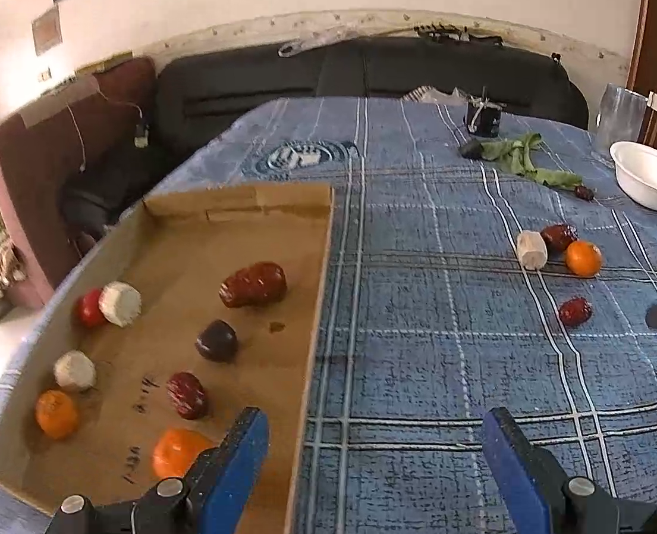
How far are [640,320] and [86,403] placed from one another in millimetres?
437

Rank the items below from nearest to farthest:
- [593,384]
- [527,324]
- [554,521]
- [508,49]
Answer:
[554,521] → [593,384] → [527,324] → [508,49]

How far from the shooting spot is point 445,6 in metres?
1.22

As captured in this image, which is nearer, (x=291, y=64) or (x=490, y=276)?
(x=490, y=276)

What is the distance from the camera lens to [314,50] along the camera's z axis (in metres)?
1.28

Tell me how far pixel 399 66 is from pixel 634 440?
1.40 metres

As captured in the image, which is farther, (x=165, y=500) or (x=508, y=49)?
(x=508, y=49)

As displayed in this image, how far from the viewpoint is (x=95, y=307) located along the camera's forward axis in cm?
24.7

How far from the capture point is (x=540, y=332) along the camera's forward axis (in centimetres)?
22.9

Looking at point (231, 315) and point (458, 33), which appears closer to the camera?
point (231, 315)

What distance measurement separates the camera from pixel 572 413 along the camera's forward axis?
175mm

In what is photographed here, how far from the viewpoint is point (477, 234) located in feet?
1.06

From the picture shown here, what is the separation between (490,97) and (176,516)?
148.8 cm

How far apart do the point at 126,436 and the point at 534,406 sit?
0.25 meters

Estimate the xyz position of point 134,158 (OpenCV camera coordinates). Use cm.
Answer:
(-82.3, -47.4, 134.8)

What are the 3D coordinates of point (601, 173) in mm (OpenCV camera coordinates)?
(421, -166, 450)

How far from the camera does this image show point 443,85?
1.22 metres

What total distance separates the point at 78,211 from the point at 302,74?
1.02m

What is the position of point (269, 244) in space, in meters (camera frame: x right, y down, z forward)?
(-0.052, -0.020, 0.321)

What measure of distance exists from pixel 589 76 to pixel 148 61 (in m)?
2.12

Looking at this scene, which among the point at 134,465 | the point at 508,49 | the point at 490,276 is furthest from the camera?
the point at 508,49

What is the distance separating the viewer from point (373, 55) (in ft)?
4.09

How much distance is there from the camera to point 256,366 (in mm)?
220
